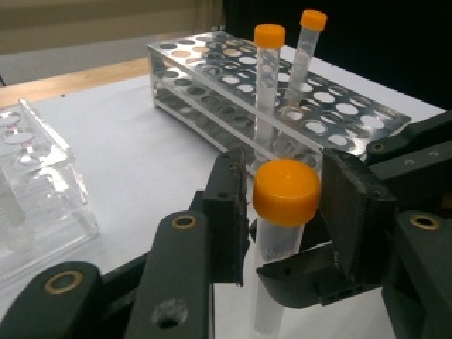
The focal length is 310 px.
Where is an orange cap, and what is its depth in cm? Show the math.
Pixel: (287, 180)
Edges: (253, 192), (318, 192)
Span in pixels = 318 - 253 = 65 px
Real span ≈ 2.1 cm
Depth = focal length · real span / span in pixels = 310 · 2.1 / 65 = 10.0 cm
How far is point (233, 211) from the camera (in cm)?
7.6
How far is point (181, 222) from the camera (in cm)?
7.3
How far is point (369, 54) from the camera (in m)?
1.040
